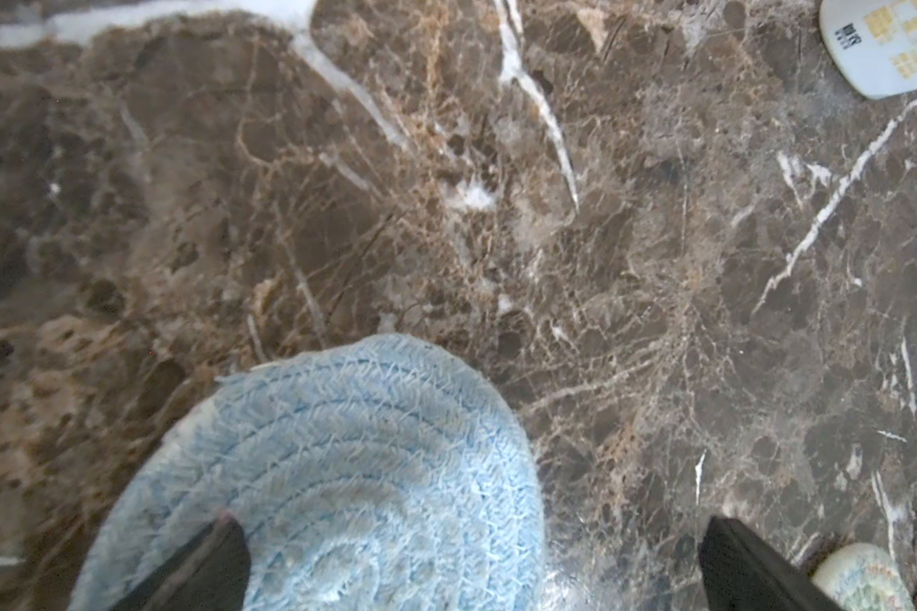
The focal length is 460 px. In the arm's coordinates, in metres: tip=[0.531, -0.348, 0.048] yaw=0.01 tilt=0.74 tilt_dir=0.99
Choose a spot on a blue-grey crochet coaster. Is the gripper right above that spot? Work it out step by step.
Blue-grey crochet coaster: pixel (360, 449)
Where the gripper would land: (432, 507)
Gap right in the picture ≈ -0.018 m
Gap up in the picture ≈ 0.015 m
Picture right, in the arm's axes = (cos(yaw), sin(yaw)) = (cos(0.01), sin(0.01)) = (1.000, 0.010)
Picture up, in the arm's axes = (-sin(yaw), cos(yaw)) = (-0.010, 1.000)
Move = gap right * picture right + gap up * picture up = -0.018 * (1.000, 0.010) + 0.015 * (-0.010, 1.000) = (-0.018, 0.015) m
Goal = tip + move = (0.531, -0.348) + (-0.018, 0.015) = (0.513, -0.333) m
Distance to move = sqrt((-0.018)^2 + 0.015^2) = 0.023 m
Lined up (within 0.02 m)? 0.023 >= 0.02, so no
